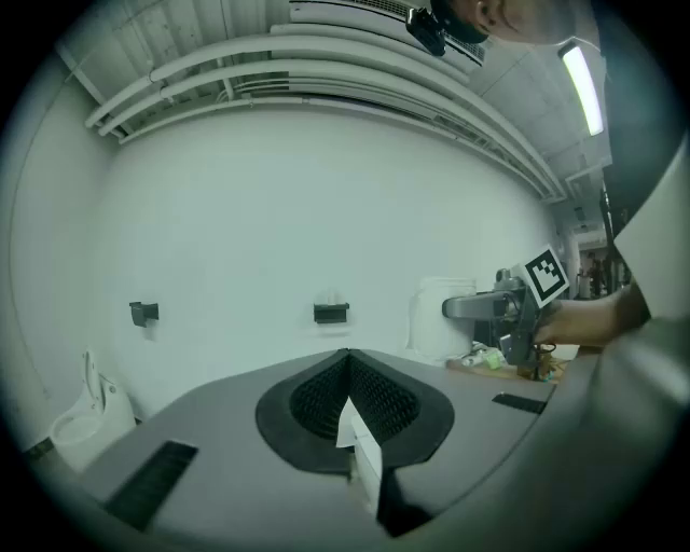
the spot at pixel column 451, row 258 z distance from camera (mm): 1097
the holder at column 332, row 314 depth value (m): 0.863
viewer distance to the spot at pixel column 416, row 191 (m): 1.067
